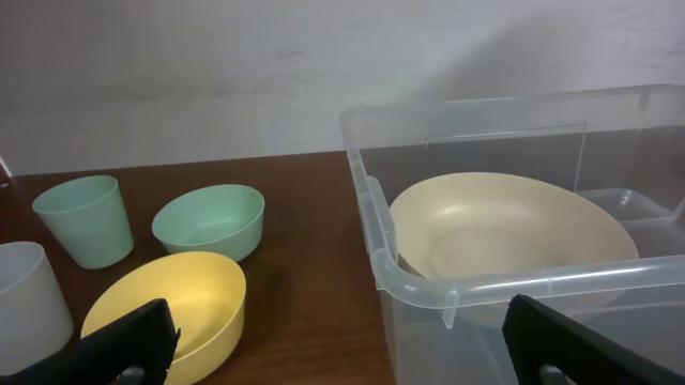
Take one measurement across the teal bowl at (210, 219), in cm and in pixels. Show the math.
Physical size ~ 11.3 cm
Edges: (158, 213), (261, 225)
Size in pixels = sqrt((261 - 158)**2 + (225 - 213)**2) = 104 px
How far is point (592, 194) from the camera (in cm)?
44.2
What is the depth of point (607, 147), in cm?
41.6
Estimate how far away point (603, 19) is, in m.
0.549
